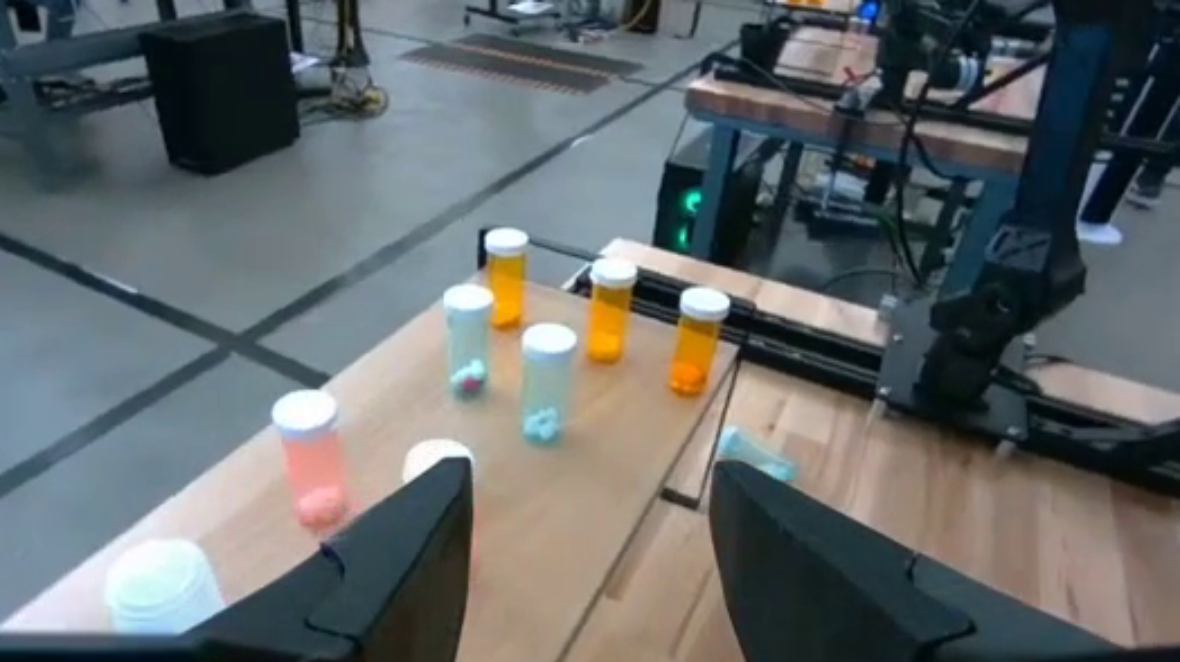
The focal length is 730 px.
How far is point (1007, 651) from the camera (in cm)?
5.7
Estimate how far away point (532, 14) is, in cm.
549.6
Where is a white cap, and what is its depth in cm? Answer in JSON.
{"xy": [305, 408], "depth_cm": 30.5}
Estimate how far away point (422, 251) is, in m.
2.72
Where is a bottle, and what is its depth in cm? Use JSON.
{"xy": [701, 302], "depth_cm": 40.3}
